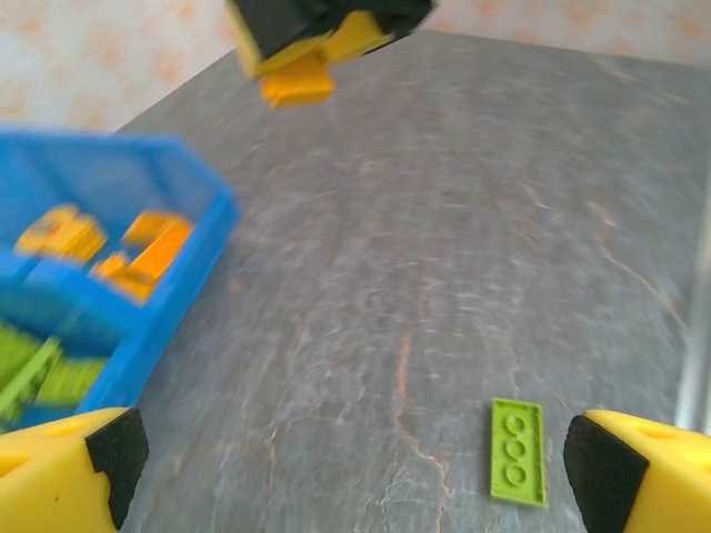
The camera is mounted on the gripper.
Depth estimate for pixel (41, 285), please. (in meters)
0.286
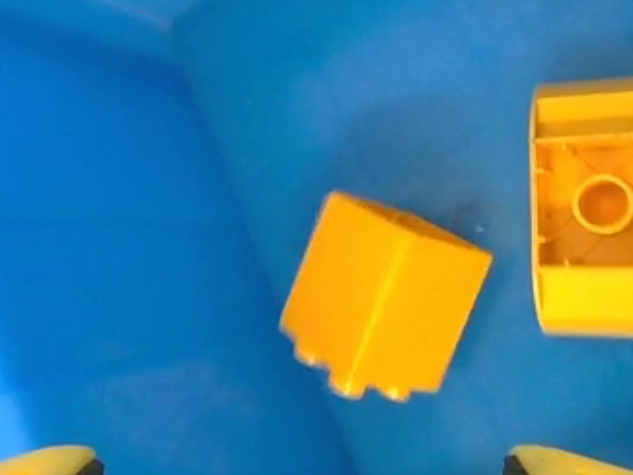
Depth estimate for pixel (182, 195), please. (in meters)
0.216
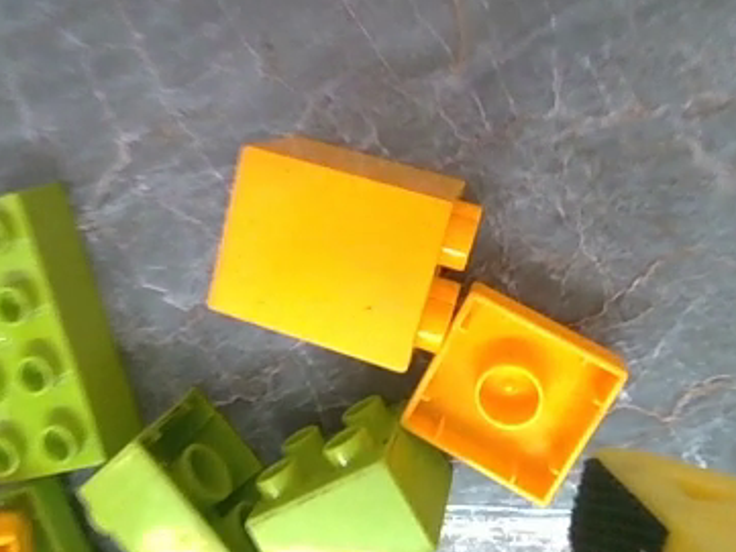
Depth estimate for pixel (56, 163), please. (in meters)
0.182
